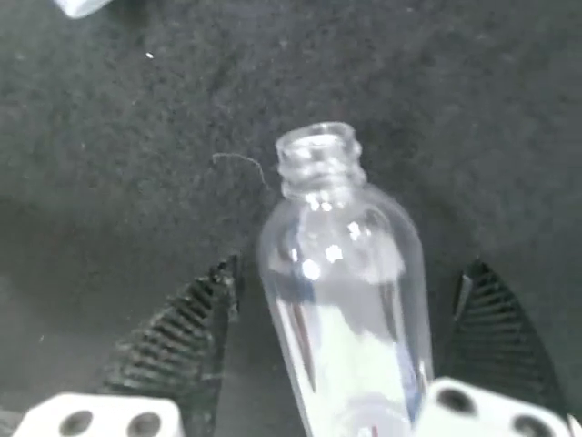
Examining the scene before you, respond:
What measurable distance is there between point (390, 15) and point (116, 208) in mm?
102

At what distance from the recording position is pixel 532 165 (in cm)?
11.3

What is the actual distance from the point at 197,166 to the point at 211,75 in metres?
0.028

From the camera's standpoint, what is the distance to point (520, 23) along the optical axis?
10.0 cm

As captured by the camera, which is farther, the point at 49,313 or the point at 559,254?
the point at 49,313

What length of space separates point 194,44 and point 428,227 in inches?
3.37

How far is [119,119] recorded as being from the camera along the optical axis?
0.410 feet

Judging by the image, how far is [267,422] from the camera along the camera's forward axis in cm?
17.4

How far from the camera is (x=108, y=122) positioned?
4.96 inches

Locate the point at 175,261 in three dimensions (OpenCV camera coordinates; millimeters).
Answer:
(-43, 15, 143)

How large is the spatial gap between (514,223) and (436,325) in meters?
0.040

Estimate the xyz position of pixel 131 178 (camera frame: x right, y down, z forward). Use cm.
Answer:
(-5.4, -1.3, 13.2)

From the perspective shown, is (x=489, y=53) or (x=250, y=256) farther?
(x=250, y=256)

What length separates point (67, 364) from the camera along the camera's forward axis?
0.175 m

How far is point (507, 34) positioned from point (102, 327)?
6.61 inches

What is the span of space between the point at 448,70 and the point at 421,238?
4.9 centimetres

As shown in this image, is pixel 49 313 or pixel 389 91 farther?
pixel 49 313

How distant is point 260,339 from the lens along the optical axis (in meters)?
0.156

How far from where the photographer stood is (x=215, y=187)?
129mm

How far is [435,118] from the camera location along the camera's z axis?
11.2cm

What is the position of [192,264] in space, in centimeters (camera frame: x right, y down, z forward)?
(-3.7, 1.6, 14.3)
